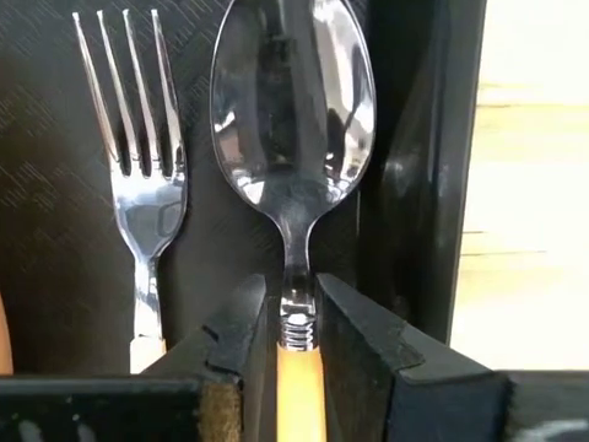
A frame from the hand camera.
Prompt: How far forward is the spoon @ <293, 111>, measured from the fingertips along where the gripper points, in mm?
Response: 7 mm

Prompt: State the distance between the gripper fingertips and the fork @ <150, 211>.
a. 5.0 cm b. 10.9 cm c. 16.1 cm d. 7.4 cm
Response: a.

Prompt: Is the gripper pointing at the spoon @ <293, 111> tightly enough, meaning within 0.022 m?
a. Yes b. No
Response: b.

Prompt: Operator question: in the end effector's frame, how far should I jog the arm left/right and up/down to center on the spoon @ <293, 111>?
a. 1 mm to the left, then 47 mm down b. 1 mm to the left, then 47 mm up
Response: b.

